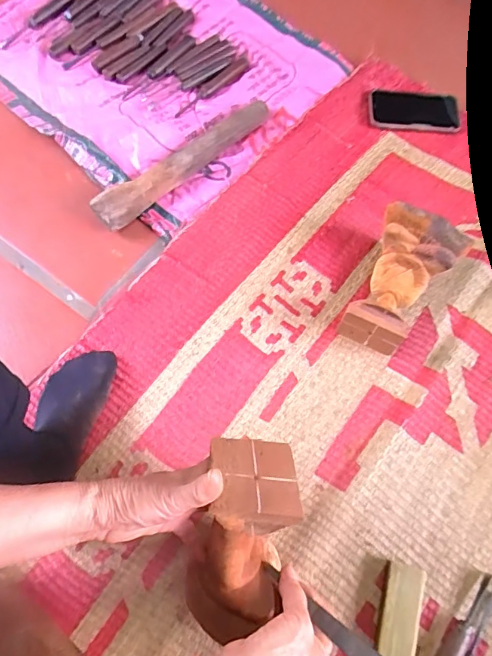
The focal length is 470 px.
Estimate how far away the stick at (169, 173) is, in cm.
73.2
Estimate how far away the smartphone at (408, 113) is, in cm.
78.3
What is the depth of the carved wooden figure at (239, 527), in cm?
44.2
